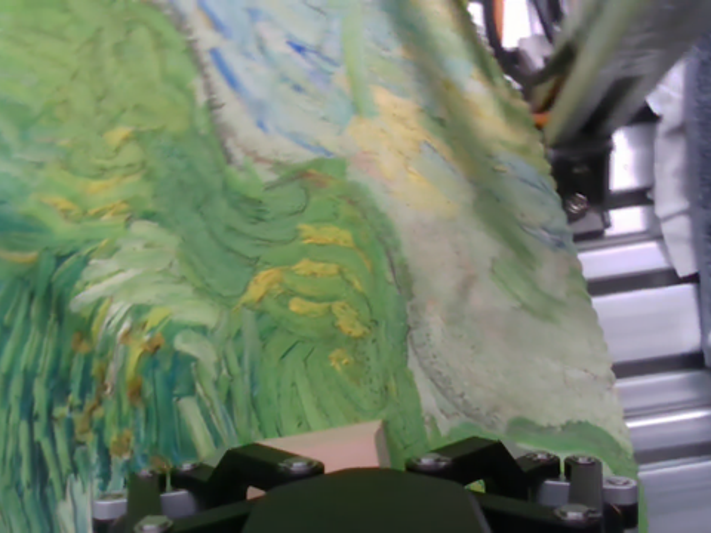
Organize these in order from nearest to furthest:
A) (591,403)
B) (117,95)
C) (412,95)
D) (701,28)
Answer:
(701,28) → (591,403) → (412,95) → (117,95)

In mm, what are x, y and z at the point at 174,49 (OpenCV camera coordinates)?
(-91, -109, 338)

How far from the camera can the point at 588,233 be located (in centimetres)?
30.8

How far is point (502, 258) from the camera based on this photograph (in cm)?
30.5

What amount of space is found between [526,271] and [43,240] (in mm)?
234

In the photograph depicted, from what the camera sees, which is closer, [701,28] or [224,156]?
[701,28]

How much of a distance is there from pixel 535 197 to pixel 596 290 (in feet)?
0.196

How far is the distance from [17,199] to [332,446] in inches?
8.23

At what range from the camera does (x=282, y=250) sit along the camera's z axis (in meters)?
0.321

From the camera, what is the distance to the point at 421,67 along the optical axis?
0.313 m

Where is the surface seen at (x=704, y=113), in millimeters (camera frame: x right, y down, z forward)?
(154, -68, 291)

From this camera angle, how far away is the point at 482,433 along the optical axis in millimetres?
303

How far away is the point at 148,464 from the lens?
0.318 metres

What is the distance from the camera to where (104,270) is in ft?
1.084

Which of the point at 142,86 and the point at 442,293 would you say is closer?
the point at 442,293

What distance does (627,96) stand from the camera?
0.227 m

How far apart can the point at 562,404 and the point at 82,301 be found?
0.232 metres

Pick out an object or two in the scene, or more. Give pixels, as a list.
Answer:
- block (328, 443)
